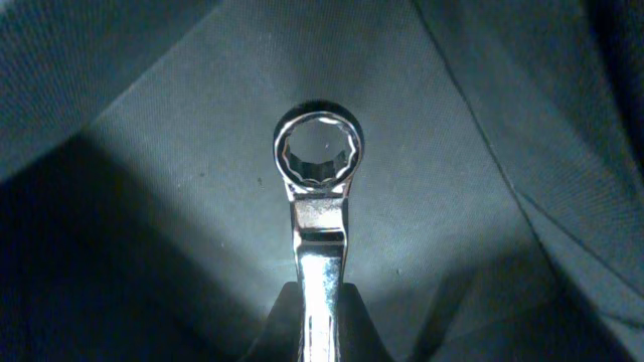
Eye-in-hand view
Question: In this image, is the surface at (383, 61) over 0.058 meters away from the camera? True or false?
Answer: True.

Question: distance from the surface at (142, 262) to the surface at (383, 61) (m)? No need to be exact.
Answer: 0.14 meters.

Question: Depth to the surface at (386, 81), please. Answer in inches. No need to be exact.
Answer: 5 inches.

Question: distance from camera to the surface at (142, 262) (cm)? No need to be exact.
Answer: 16 centimeters.

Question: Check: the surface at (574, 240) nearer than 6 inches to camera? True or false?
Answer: True.

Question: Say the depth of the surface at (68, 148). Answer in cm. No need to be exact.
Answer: 13 centimeters.

